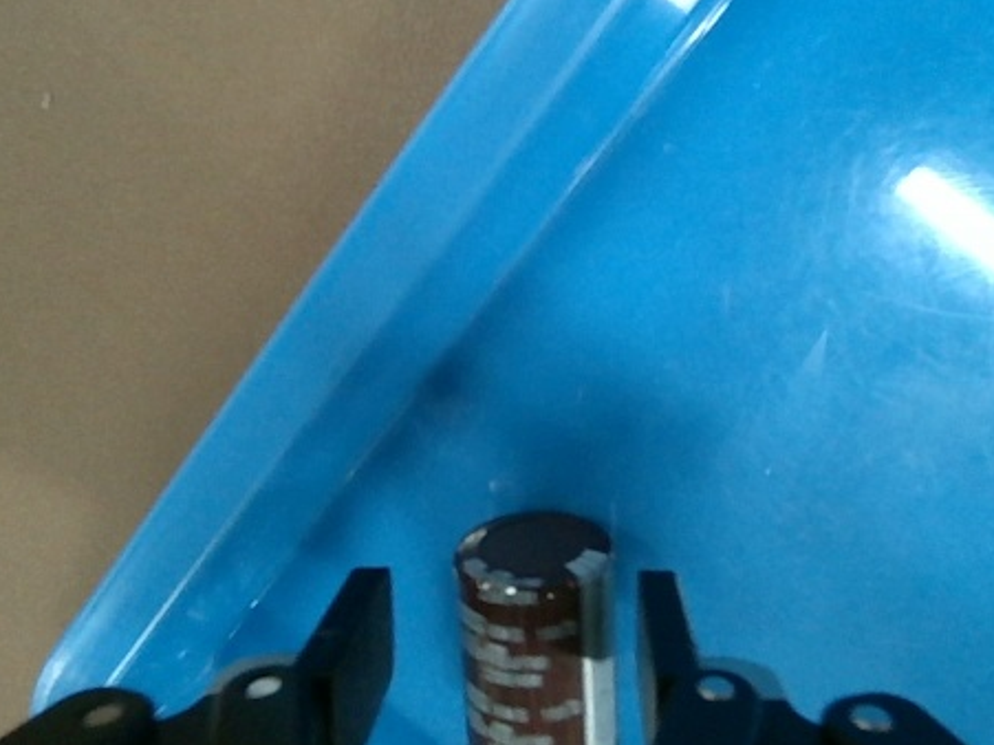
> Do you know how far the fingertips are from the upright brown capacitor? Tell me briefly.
I'd put it at 2.0 centimetres.
